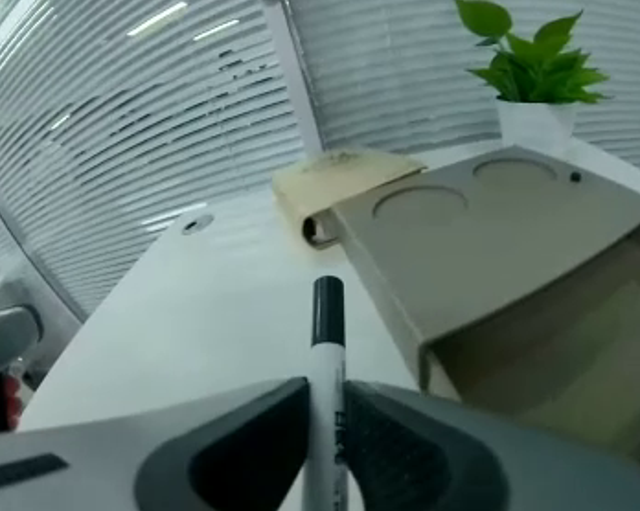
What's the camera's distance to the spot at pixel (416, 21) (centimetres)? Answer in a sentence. I'd say 35.7 cm.
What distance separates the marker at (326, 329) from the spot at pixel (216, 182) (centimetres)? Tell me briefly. roughly 51.9 cm
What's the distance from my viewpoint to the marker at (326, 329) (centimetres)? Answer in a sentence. It's roughly 12.3 cm from the lens.
